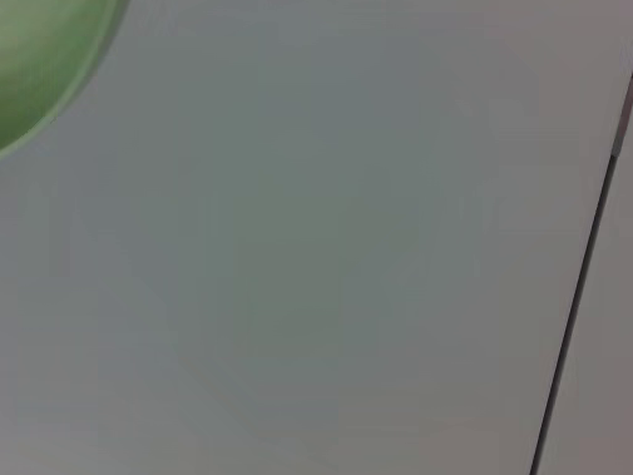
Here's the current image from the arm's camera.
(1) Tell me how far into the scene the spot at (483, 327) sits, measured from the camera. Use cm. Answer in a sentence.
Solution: Along the camera's viewing axis, the spot at (483, 327) is 46.1 centimetres out.
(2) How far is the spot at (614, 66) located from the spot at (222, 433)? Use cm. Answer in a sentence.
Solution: In the real scene, the spot at (614, 66) and the spot at (222, 433) are separated by 32.7 centimetres, point to point.
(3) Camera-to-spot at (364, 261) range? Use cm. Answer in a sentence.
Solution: The range from the camera to the spot at (364, 261) is 47.0 centimetres.
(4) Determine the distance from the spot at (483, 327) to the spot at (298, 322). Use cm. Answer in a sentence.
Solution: The 3D distance between the spot at (483, 327) and the spot at (298, 322) comes to 11.3 centimetres.
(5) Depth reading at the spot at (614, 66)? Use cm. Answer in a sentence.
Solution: From the lens, the spot at (614, 66) is about 43.7 centimetres away.
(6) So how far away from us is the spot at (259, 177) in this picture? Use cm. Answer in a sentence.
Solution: The depth of the spot at (259, 177) is 47.6 centimetres.
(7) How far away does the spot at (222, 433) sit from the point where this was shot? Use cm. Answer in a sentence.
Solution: The camera depth at the spot at (222, 433) is 49.2 centimetres.
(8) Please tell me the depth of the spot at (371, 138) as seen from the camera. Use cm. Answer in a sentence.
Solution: Relative to the camera, the spot at (371, 138) sits at a depth of 46.3 centimetres.
